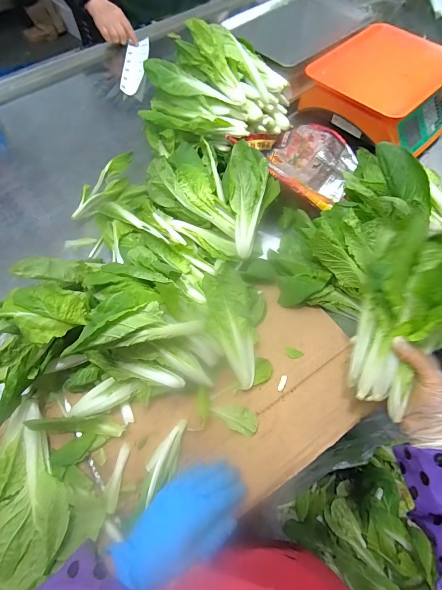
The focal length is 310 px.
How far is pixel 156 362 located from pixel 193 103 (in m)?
0.49

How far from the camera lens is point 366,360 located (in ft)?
1.24

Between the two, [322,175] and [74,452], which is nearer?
[74,452]

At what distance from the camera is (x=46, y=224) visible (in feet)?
2.05

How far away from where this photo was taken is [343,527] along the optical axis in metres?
0.72

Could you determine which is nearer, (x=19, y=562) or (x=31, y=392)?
(x=19, y=562)

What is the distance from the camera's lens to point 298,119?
0.77m

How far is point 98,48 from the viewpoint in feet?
2.88

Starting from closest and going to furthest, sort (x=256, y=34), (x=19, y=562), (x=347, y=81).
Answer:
(x=19, y=562), (x=347, y=81), (x=256, y=34)

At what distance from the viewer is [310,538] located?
732mm

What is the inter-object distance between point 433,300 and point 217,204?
0.37m

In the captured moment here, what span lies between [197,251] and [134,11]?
942 millimetres

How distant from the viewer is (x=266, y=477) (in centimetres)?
41.5

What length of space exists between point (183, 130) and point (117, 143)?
0.23m

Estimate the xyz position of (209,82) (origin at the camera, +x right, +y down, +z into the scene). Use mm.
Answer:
(-21, -403, 595)

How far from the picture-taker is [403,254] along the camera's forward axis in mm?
340

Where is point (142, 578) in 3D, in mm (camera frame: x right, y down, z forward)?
(-76, 275, 304)

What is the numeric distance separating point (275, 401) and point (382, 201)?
33.5 cm

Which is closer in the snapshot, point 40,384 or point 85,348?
point 85,348

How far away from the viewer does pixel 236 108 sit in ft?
2.01

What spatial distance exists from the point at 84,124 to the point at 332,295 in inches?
28.20

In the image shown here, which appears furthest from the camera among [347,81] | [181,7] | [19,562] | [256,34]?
[181,7]

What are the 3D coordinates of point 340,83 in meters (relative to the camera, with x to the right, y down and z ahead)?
(0.249, -0.440, 0.650)
